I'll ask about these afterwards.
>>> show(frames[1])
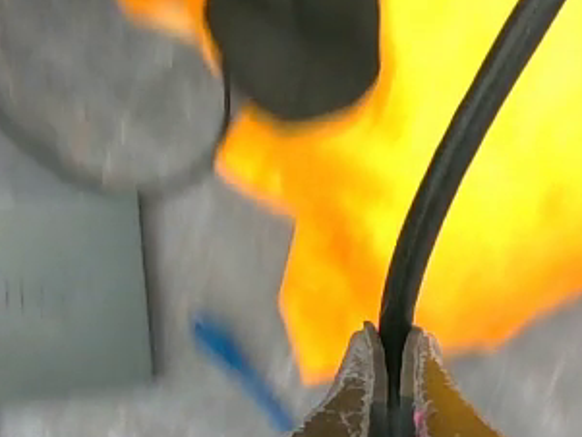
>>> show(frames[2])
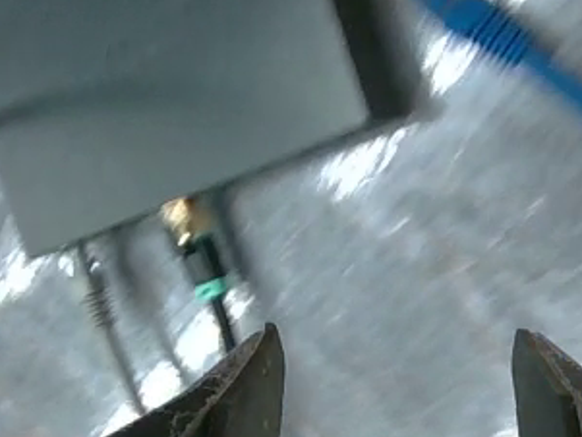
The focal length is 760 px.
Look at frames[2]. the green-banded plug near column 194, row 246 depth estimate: 26.4 cm.
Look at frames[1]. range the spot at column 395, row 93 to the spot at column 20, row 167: 21.2 cm.
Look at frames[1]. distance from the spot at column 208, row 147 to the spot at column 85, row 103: 6.7 cm.
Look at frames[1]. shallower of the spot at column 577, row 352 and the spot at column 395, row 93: The spot at column 395, row 93.
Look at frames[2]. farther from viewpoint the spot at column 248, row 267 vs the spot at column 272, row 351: The spot at column 248, row 267.
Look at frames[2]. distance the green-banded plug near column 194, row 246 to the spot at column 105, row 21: 7.8 cm.
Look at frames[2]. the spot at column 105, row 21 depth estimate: 25.7 cm.
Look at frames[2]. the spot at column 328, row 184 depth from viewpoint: 24.8 cm.
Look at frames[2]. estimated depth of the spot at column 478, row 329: 22.5 cm.
